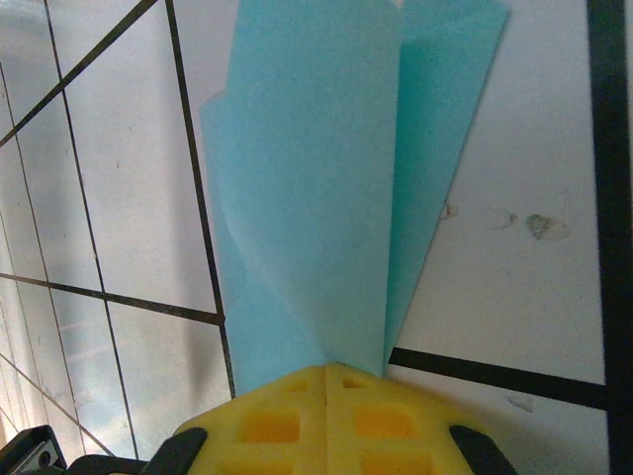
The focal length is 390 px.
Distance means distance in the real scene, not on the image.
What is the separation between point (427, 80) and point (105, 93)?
13.4 centimetres

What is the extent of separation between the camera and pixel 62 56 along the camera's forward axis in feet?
0.562

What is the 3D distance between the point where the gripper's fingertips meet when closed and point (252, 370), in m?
0.030

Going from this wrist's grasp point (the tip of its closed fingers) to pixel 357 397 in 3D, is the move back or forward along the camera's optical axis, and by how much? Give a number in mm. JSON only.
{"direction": "back", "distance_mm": 20}

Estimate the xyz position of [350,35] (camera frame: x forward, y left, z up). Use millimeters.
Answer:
(72, -6, 38)

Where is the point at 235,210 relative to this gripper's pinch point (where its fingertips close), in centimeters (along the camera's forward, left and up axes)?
(1.0, 2.3, 4.3)

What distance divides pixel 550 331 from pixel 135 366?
0.174m

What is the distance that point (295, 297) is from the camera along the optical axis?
9.4 cm

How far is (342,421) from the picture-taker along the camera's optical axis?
0.065 m

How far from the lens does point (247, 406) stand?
7.1 cm

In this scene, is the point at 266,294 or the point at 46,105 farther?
the point at 46,105

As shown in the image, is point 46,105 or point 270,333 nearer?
point 270,333

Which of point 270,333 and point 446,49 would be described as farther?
point 270,333

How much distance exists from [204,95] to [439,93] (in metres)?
0.069

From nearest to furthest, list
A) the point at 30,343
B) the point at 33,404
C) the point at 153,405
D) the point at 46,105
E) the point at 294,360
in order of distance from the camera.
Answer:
1. the point at 294,360
2. the point at 153,405
3. the point at 46,105
4. the point at 30,343
5. the point at 33,404

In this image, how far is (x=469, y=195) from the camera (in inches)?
2.56

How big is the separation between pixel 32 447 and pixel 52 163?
13.7 cm

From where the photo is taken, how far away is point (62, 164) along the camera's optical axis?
19.6 cm

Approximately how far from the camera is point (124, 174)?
0.151 m

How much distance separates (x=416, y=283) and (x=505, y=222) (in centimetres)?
2.0

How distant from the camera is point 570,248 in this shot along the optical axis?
57mm

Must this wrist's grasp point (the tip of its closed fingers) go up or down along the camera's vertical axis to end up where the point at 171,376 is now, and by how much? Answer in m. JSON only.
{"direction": "down", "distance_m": 0.019}

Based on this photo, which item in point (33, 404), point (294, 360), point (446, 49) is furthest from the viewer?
point (33, 404)

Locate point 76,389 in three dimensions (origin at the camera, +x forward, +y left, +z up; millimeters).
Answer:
(256, 158, -98)

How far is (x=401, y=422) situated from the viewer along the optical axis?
0.232ft

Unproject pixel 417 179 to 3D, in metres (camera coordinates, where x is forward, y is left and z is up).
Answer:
(0.070, -0.018, 0.011)

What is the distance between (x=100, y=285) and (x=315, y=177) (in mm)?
155
